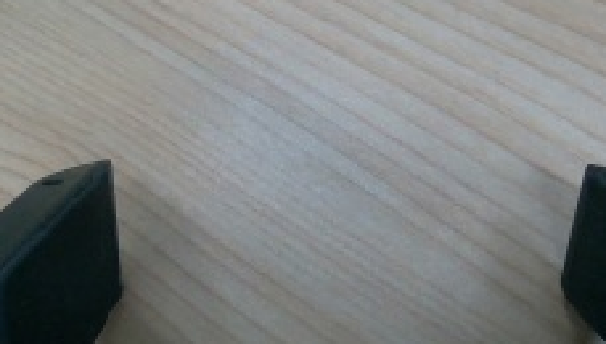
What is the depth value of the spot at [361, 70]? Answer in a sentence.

The camera is separated from the spot at [361, 70] by 12.6 cm.

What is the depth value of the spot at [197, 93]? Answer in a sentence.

The camera is separated from the spot at [197, 93] by 12.2 cm.

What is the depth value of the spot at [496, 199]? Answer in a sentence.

The camera is separated from the spot at [496, 199] by 11.2 cm.

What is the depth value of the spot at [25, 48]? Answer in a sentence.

The camera is separated from the spot at [25, 48] by 12.7 cm.

